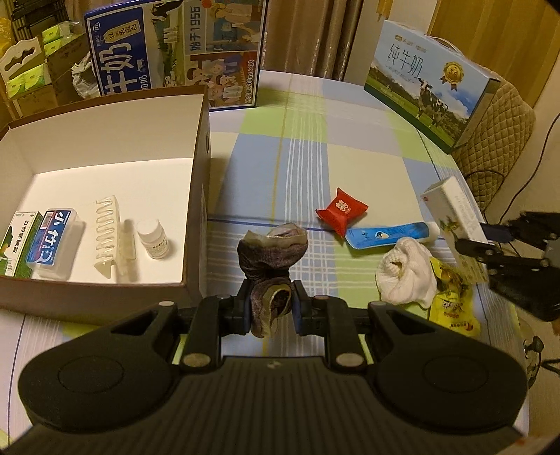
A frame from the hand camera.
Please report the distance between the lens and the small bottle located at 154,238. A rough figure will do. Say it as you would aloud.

Twenty-four centimetres.

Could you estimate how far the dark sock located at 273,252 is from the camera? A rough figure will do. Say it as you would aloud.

Thirteen centimetres.

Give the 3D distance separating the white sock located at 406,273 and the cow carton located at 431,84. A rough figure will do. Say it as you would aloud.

Forty-three centimetres.

